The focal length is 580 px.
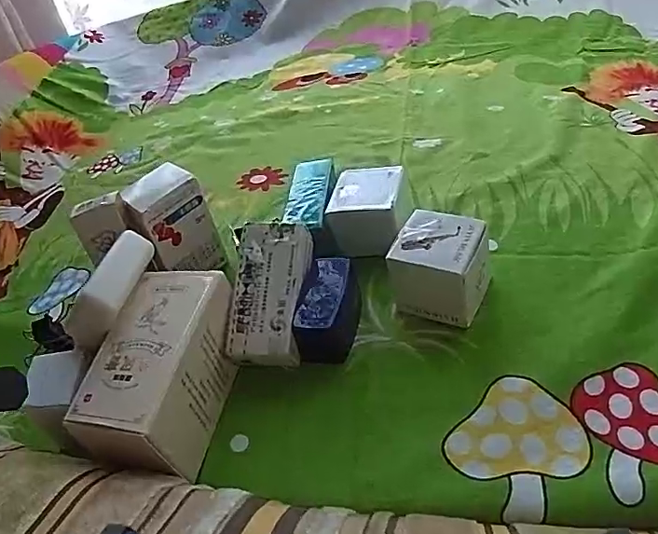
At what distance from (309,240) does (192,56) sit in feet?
1.555

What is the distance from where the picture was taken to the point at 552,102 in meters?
0.438

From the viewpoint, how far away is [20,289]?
0.421 metres

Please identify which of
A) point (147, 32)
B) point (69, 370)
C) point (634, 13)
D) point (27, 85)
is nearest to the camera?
point (69, 370)

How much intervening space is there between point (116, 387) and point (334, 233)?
153 mm

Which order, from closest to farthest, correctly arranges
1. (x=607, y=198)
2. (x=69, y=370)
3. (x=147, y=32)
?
(x=69, y=370) < (x=607, y=198) < (x=147, y=32)

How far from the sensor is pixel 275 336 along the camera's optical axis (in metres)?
0.279

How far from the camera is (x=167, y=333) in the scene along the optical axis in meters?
0.262

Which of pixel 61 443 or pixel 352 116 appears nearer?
pixel 61 443

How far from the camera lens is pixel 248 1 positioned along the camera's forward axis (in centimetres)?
68.3

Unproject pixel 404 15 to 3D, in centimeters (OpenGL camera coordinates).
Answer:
(8.1, 29.2, -61.2)

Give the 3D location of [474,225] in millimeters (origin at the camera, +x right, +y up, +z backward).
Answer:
(72, 22, -281)

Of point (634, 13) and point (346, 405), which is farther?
point (634, 13)

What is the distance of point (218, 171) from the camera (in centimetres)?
46.3

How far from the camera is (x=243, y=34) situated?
0.676 metres

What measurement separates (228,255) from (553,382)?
0.222 m

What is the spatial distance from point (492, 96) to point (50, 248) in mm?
394

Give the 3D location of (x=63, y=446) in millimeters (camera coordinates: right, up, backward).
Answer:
(-148, -93, -281)

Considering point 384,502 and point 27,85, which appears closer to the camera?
point 384,502

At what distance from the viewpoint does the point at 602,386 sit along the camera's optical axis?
24.3 centimetres

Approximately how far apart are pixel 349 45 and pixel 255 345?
44.2 centimetres

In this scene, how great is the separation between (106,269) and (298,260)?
99 mm

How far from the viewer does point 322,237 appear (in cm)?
33.2
